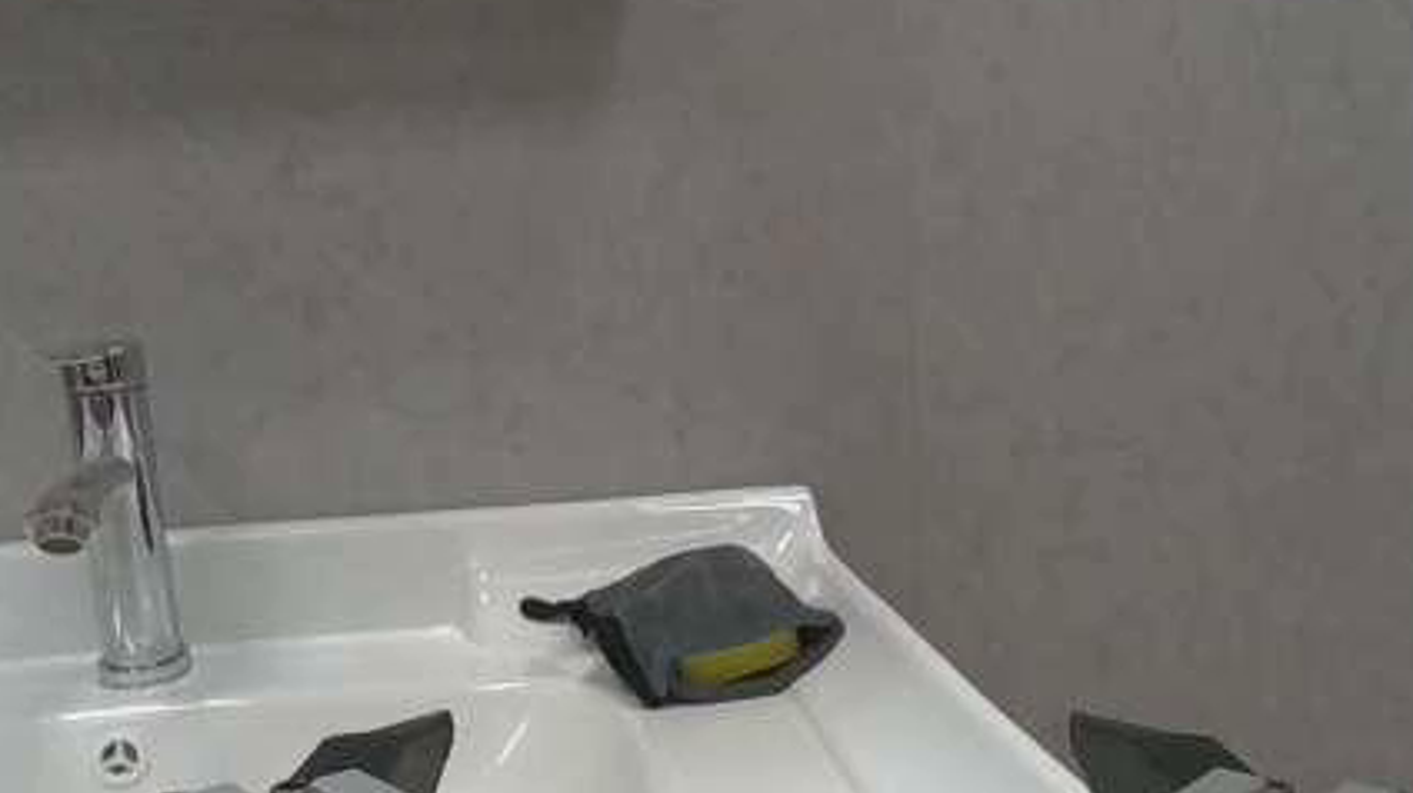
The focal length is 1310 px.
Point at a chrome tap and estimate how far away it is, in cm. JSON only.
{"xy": [98, 511], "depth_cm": 64.0}
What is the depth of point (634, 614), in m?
0.678
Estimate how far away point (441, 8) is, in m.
0.779
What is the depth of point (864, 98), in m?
0.828
